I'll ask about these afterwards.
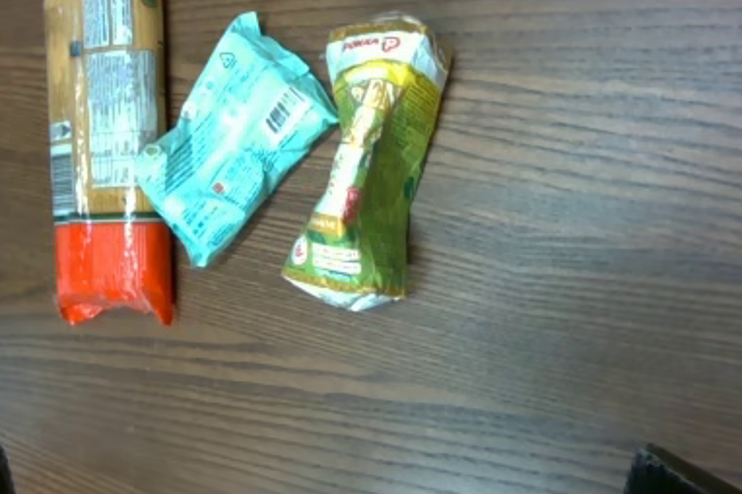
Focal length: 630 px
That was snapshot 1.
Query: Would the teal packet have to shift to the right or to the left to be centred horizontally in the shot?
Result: Right.
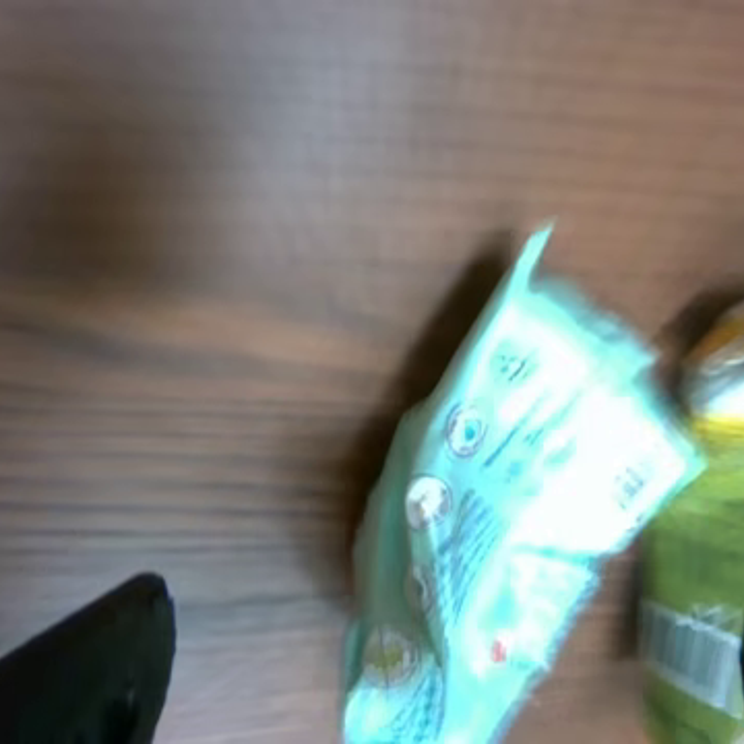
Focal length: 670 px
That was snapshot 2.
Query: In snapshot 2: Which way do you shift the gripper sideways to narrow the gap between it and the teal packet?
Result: Right.
